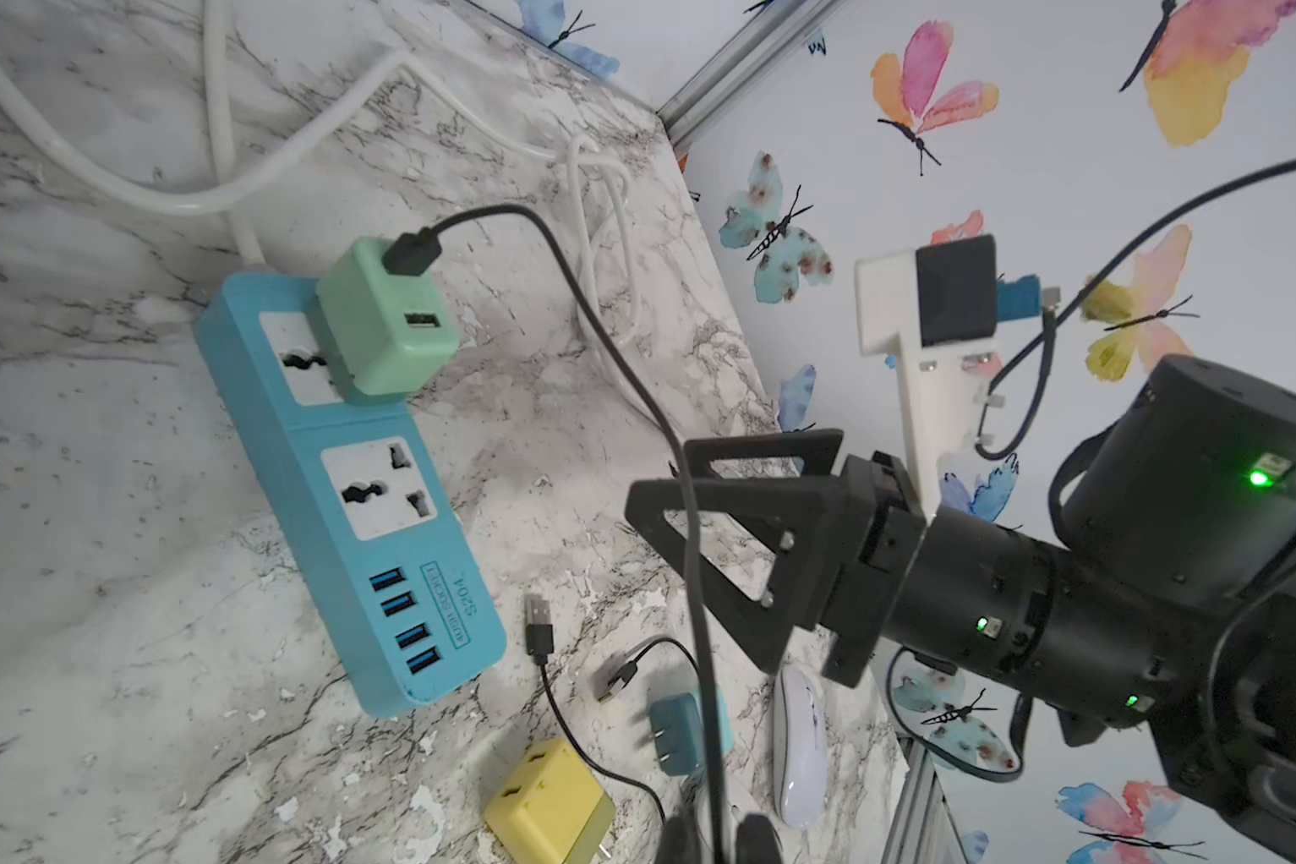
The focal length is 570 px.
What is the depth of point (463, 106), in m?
0.349
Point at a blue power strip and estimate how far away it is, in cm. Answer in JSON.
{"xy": [341, 459], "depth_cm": 21.0}
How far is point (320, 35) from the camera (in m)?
0.290
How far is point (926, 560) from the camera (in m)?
0.192
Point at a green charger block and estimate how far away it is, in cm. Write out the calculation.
Location: (391, 325)
Opposite edges: (334, 346), (436, 286)
Span in pixels = sqrt((436 - 334)^2 + (346 - 286)^2) = 118 px
True span ≈ 4.1 cm
Distance from the camera = focal length * true span / span in pixels = 570 * 4.1 / 118 = 19.8 cm
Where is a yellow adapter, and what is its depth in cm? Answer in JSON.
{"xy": [549, 815], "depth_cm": 24.3}
